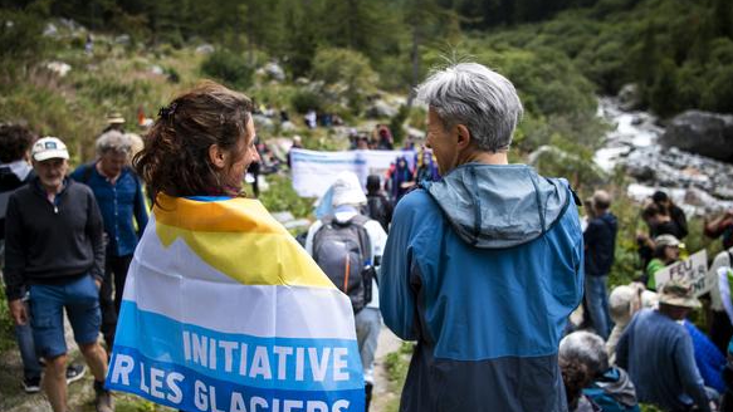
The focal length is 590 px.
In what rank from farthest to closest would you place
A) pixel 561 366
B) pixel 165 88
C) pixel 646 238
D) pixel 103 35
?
pixel 103 35 > pixel 165 88 > pixel 646 238 > pixel 561 366

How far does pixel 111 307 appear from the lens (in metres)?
4.27

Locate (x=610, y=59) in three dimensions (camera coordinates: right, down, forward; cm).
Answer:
(2595, -1559, 6281)

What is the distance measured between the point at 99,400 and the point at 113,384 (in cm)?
238

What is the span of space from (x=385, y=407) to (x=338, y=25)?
131ft

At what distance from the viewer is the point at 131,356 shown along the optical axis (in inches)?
66.7

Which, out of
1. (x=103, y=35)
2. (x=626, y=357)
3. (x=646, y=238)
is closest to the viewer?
(x=626, y=357)

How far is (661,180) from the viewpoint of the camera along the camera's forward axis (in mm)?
23418

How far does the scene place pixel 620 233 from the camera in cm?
1133

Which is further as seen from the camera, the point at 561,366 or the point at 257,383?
the point at 561,366

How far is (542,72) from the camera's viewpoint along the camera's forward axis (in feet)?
131

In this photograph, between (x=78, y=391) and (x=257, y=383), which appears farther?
(x=78, y=391)

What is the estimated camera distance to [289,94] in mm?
29665

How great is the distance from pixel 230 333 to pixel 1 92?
12440mm

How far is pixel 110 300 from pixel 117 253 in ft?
1.23

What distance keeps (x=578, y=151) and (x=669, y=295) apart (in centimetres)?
1406

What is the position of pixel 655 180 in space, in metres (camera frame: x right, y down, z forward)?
(11.58, -1.03, 23.65)

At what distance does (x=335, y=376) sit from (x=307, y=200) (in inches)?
449

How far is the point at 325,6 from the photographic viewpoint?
4446 centimetres

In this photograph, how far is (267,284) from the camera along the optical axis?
1.49 metres

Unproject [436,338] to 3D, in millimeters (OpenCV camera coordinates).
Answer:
(200, 378, 1667)

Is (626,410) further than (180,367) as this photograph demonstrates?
Yes

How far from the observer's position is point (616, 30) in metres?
74.3
